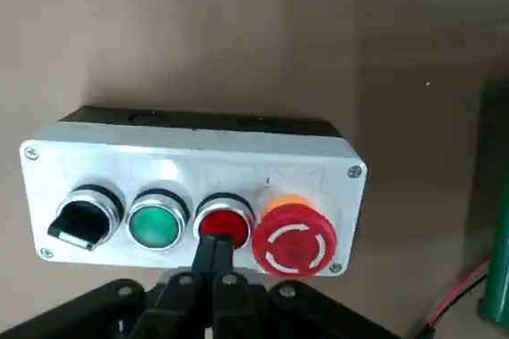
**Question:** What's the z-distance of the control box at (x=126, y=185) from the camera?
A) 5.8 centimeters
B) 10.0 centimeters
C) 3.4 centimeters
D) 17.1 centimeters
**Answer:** D) 17.1 centimeters

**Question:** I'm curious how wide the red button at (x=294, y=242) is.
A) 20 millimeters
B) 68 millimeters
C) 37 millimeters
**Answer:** C) 37 millimeters

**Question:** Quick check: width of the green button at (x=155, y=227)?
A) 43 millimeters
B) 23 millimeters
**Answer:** B) 23 millimeters

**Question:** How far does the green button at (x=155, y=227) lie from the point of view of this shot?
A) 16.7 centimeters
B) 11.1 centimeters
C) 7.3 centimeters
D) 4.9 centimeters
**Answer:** A) 16.7 centimeters

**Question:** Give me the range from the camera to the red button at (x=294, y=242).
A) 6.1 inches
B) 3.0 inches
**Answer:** A) 6.1 inches

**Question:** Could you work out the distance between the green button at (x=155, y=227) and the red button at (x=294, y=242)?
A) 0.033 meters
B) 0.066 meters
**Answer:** B) 0.066 meters

